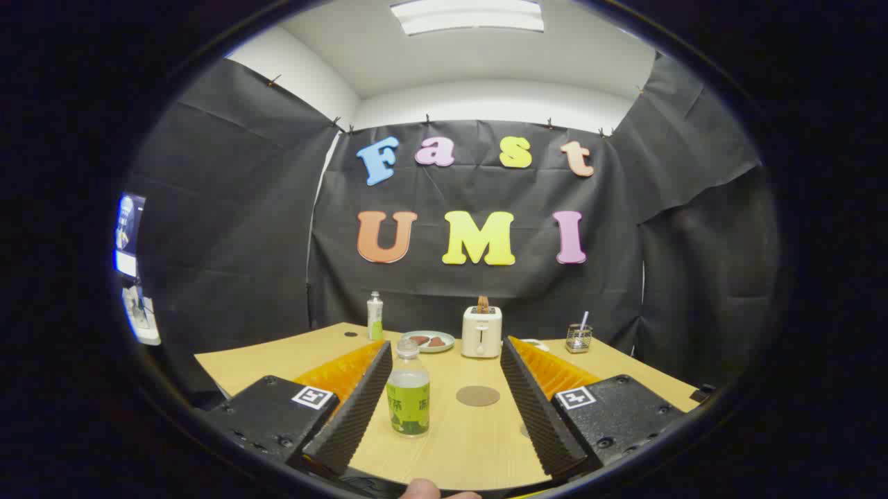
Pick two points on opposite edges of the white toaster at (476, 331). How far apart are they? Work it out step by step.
Real span ≈ 11.4 cm
Edges: (462, 331), (501, 332)
Span in pixels = √((501 - 462)² + (332 - 331)²) = 39 px
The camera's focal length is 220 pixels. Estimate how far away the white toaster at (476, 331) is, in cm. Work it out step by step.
Depth = focal length · real span / span in pixels = 220 · 11.4 / 39 = 64.3 cm
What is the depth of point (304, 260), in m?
0.93
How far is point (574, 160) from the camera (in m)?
1.01
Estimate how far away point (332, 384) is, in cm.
7.9
